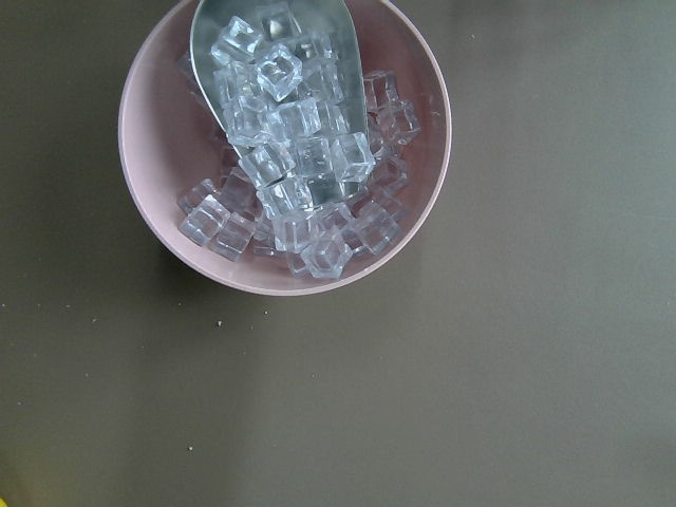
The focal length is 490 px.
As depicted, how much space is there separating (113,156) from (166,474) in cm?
25.4

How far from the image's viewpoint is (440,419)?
385 millimetres

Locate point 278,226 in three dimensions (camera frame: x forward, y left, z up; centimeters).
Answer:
(31.1, 3.9, 1.6)

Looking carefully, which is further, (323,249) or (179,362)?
(179,362)

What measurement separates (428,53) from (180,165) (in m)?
0.184

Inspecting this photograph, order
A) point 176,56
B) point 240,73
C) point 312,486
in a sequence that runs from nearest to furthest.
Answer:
1. point 240,73
2. point 176,56
3. point 312,486

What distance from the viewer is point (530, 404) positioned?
0.386 m

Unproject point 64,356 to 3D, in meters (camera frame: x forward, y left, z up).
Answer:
(0.384, 0.216, -0.082)

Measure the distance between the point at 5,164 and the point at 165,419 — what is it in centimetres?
24.0

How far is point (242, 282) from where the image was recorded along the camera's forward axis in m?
0.294

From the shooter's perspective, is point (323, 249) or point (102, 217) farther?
point (102, 217)

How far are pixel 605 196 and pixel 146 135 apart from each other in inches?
13.67

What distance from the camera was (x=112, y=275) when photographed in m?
0.386

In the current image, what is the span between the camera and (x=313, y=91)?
0.990 feet

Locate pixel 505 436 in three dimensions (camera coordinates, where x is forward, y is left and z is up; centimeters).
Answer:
(38.5, -13.1, -14.6)

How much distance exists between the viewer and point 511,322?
1.270 feet

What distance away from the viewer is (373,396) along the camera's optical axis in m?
0.385

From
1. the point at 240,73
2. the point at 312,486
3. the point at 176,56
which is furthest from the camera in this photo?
the point at 312,486

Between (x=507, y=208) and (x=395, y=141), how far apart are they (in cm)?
11.4

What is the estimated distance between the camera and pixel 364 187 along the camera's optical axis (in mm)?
334

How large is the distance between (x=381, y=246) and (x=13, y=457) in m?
0.336

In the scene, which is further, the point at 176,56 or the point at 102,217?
the point at 102,217

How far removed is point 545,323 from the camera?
38.7cm
